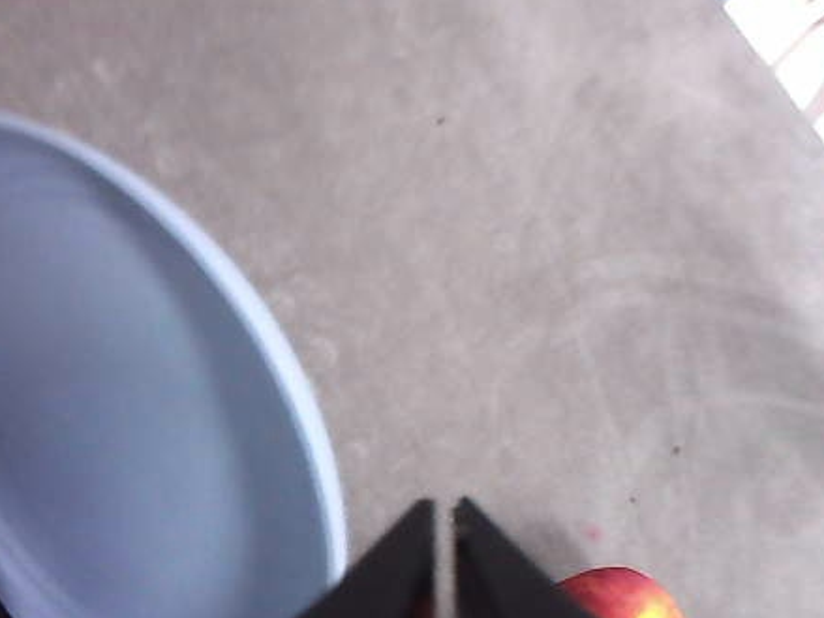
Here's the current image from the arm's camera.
fingertip distance (the streaked red apple at x=620, y=596): 10.9 inches
